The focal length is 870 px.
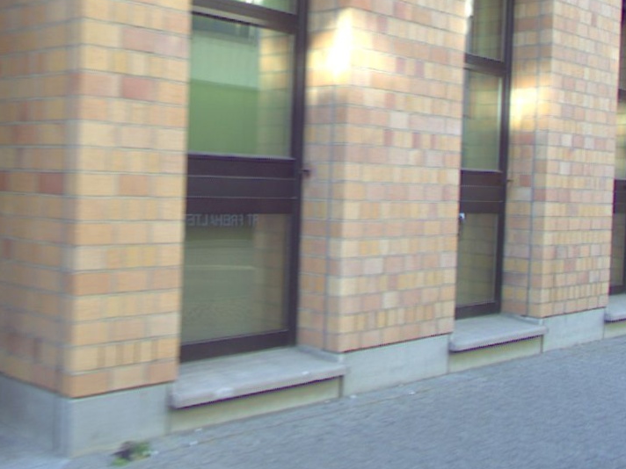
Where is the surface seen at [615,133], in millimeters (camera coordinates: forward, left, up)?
(9442, -2884, 980)

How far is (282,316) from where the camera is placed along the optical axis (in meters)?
6.42

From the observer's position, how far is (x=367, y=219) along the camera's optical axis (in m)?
6.27

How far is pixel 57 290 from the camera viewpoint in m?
4.41

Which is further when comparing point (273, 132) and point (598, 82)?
point (598, 82)

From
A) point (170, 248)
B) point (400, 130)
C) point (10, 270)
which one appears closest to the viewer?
point (10, 270)

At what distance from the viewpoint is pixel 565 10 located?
27.7ft

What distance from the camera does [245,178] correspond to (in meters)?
5.78

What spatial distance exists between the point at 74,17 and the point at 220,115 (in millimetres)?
1634

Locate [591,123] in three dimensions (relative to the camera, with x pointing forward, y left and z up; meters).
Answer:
(9.04, -2.56, 1.03)

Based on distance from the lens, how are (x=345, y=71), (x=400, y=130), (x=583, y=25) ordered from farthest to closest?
(x=583, y=25)
(x=400, y=130)
(x=345, y=71)

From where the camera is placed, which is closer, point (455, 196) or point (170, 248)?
point (170, 248)

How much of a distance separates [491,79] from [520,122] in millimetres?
480

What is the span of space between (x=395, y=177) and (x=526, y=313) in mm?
2695

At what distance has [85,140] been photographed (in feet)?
14.0

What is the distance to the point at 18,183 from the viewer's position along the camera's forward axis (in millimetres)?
4599

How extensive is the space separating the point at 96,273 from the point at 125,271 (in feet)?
0.66

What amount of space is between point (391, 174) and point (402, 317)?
1.02 metres

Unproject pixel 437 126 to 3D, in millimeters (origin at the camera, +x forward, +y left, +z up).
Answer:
(6892, -901, 781)

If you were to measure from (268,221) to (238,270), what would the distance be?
0.51 meters

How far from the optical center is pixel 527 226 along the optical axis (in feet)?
28.2

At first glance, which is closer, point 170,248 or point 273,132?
point 170,248

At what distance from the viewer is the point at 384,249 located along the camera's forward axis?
6.47 metres
